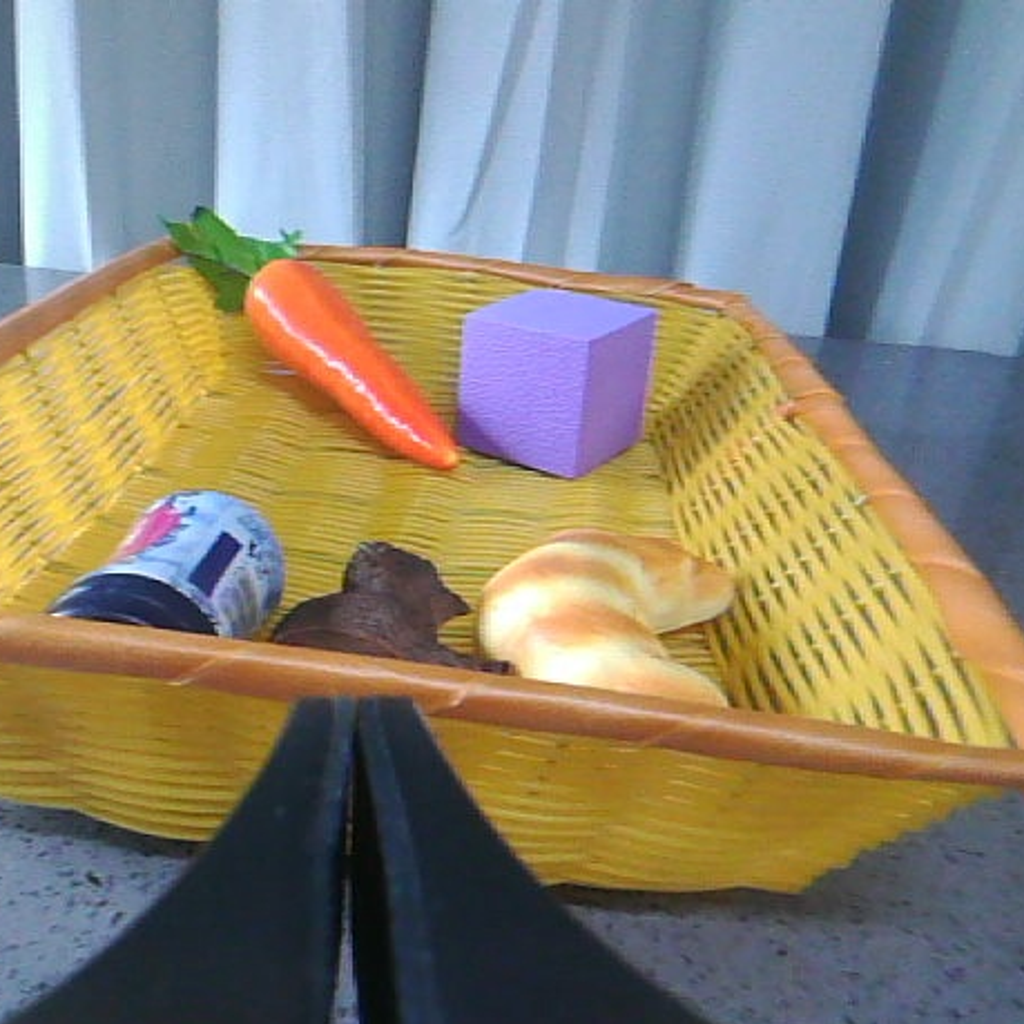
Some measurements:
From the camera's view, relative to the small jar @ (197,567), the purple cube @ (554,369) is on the right.
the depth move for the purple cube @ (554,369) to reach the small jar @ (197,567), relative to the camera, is closer
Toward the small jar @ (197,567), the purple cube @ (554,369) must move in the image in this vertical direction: down.
